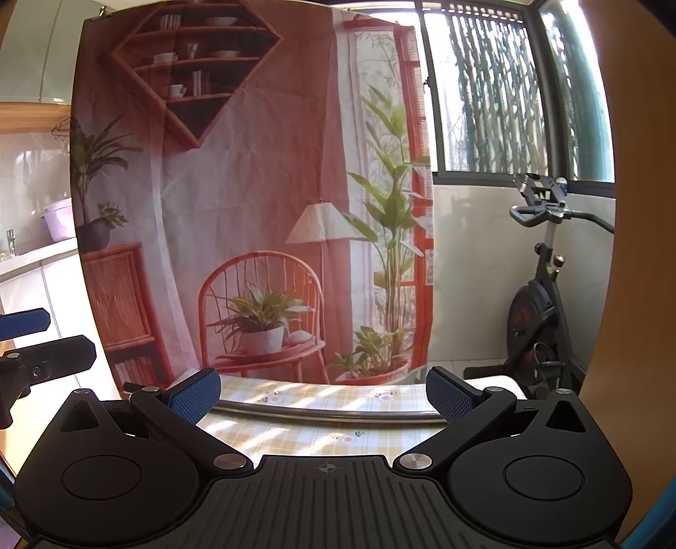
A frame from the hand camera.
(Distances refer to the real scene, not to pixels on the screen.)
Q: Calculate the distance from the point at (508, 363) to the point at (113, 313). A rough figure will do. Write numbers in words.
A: sixty-five inches
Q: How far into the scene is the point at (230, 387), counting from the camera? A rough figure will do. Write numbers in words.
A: thirty-one inches
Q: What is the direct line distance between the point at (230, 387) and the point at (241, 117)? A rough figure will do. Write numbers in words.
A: thirty inches
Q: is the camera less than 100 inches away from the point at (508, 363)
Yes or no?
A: yes
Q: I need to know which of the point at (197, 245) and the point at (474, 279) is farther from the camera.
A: the point at (474, 279)
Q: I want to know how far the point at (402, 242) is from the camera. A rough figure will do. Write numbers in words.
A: forty-four inches
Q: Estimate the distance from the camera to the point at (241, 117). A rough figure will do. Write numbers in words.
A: thirty-one inches
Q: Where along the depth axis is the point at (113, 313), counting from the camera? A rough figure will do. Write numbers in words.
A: thirty inches
